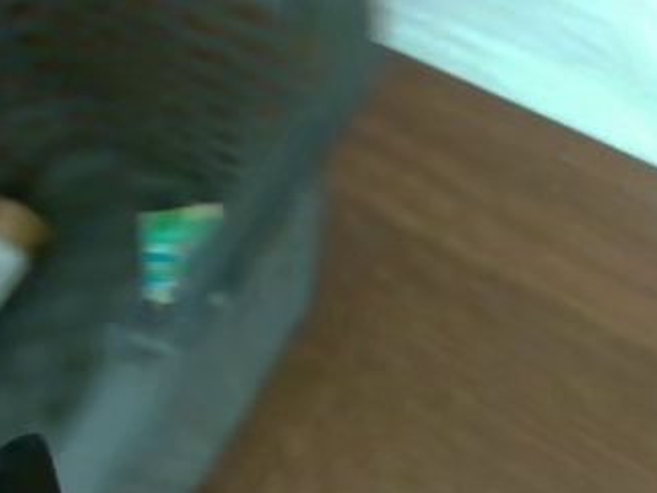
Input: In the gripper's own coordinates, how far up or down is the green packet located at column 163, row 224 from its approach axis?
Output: down: 12.1 centimeters
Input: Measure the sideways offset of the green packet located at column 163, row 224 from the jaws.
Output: left: 15.5 centimeters
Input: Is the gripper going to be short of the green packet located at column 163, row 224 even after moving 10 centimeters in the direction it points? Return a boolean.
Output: true
